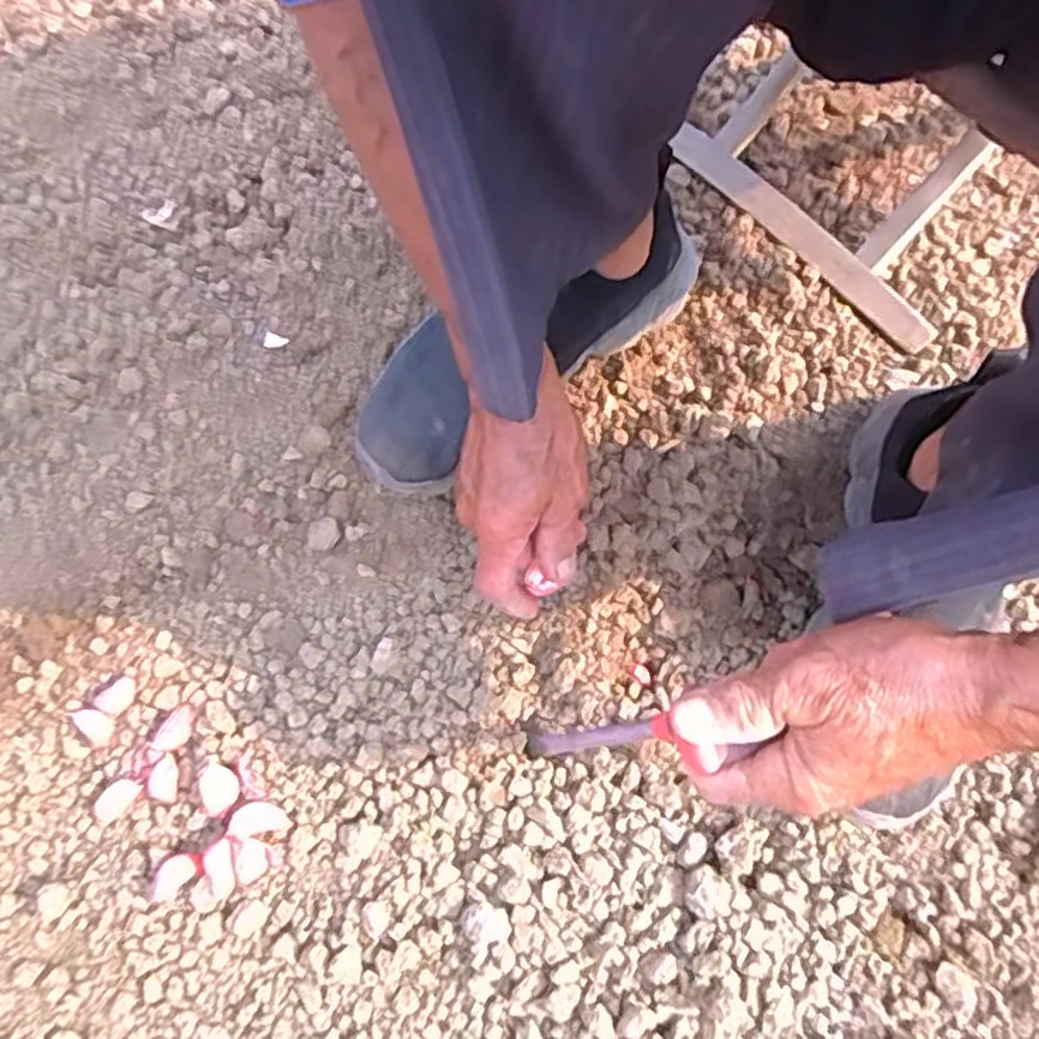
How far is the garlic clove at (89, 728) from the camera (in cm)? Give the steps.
Edge pixels: (75, 711), (107, 745)
Actual size: about 2.8 cm
Size in pixels = sqrt((107 - 75)^2 + (745 - 711)^2) = 47 px
Focal length: about 820 px
Distance = focal length * actual size / size in pixels = 820 * 2.8 / 47 = 48.9 cm
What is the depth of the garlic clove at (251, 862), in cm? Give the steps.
Edge pixels: (249, 838), (249, 885)
Actual size: about 2.8 cm
Size in pixels = 885 - 838 = 47 px
Distance = focal length * actual size / size in pixels = 820 * 2.8 / 47 = 48.9 cm
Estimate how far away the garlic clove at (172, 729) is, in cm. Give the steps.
Edge pixels: (190, 708), (151, 749)
Actual size: about 3.5 cm
Size in pixels = sqrt((190 - 151)^2 + (749 - 708)^2) = 57 px
Distance = focal length * actual size / size in pixels = 820 * 3.5 / 57 = 50.4 cm
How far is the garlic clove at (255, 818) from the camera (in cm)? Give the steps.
Edge pixels: (226, 832), (291, 821)
Actual size: about 3.9 cm
Size in pixels = sqrt((291 - 226)^2 + (832 - 821)^2) = 66 px
Distance = focal length * actual size / size in pixels = 820 * 3.9 / 66 = 48.5 cm
